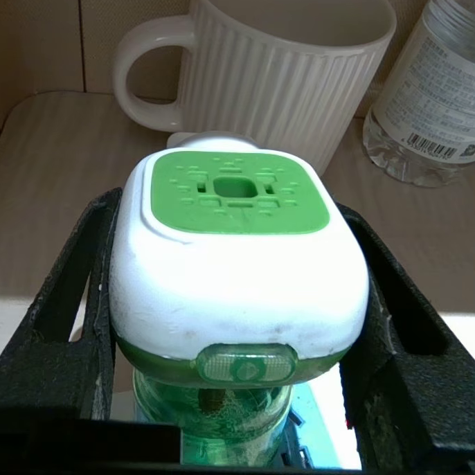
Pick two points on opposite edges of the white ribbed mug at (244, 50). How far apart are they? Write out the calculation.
Physical span: about 11.1 cm
Edges: (140, 23), (369, 84)
Span in pixels = sqrt((369 - 140)^2 + (84 - 23)^2) = 237 px
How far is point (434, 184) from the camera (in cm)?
27.9
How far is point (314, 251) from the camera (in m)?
0.084
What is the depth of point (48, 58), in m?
0.282
